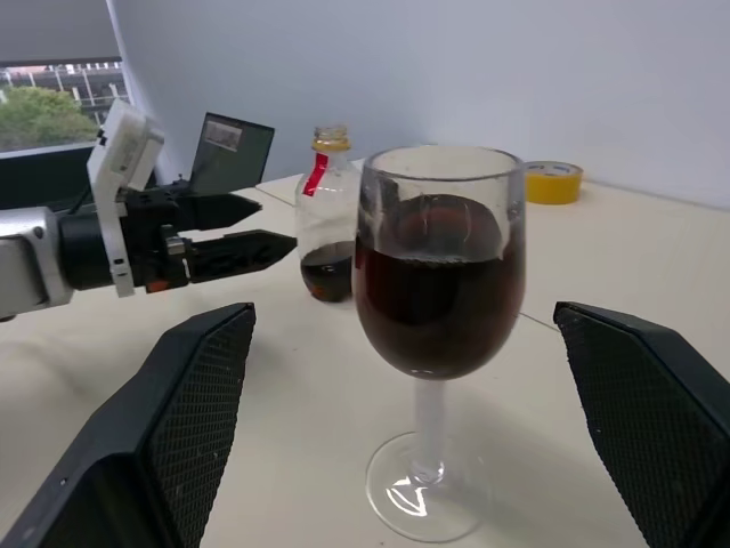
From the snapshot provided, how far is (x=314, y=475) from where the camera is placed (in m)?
0.250

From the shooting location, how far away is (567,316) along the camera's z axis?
99mm

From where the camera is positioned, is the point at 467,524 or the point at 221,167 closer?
the point at 467,524

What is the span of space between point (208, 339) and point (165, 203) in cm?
23.9

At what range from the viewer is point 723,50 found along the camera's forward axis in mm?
521

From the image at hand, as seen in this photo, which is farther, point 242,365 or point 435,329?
point 435,329

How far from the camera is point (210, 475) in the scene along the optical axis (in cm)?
7.3

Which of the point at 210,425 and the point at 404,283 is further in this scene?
the point at 404,283

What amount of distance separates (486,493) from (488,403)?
66mm

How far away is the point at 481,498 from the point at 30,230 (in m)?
0.293

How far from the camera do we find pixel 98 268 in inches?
10.97

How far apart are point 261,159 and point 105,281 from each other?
25.41 inches

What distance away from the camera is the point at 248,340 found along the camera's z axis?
9.7 centimetres

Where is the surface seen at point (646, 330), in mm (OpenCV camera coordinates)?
(50, 10, 77)

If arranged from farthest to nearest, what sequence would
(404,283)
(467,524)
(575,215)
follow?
(575,215) → (467,524) → (404,283)

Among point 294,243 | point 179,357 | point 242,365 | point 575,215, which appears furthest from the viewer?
point 575,215

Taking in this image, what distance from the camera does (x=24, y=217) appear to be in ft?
0.853

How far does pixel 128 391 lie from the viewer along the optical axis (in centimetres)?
6.3

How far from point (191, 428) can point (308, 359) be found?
0.903ft

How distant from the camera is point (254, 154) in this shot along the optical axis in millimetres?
894

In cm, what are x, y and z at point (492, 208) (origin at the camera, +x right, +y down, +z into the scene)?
(5.0, -2.4, 16.8)

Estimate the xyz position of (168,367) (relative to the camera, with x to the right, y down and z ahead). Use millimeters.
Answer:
(-29, 14, 68)

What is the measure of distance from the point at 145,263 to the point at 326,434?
0.518 ft
